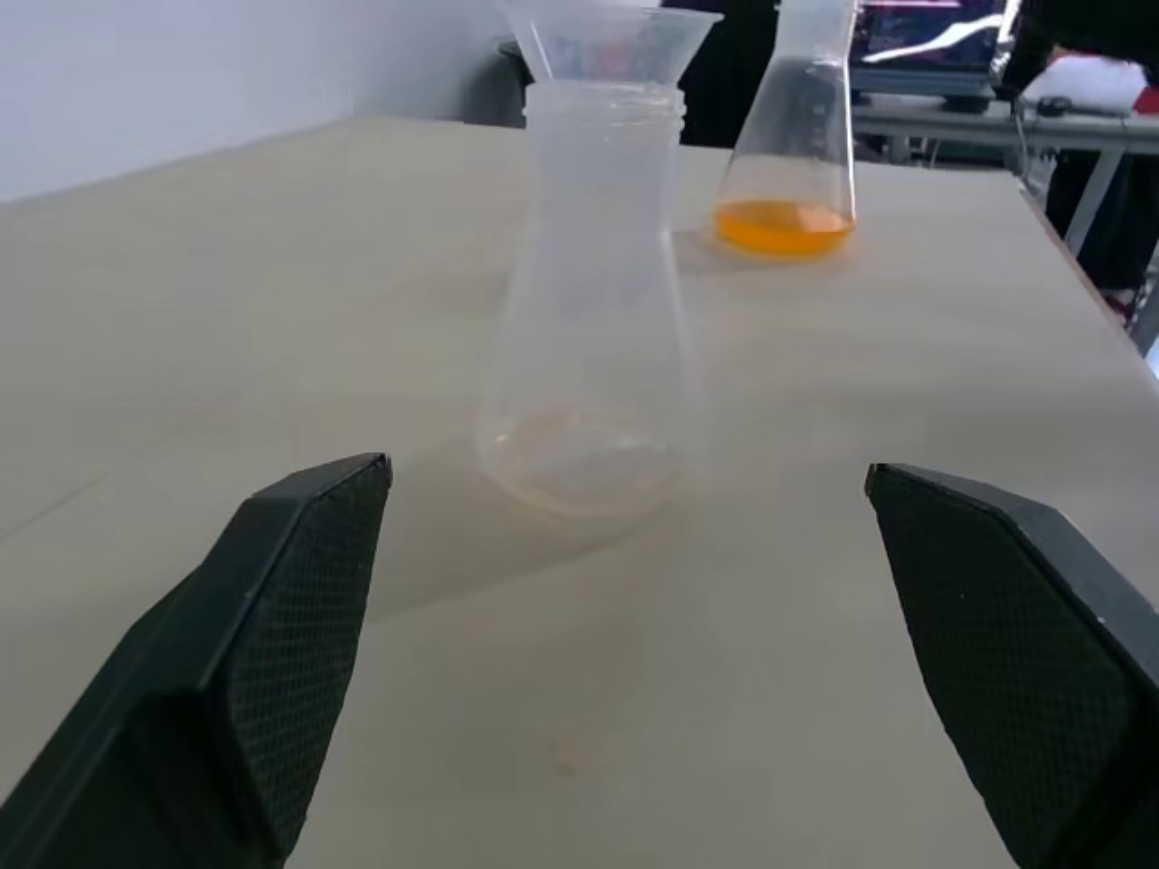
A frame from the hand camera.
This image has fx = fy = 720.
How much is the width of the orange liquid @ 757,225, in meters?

About 0.035 m

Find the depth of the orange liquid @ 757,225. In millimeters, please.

About 459 mm

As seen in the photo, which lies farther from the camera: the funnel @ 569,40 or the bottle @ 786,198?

The bottle

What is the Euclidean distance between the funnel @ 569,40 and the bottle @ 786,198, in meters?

About 0.298 m

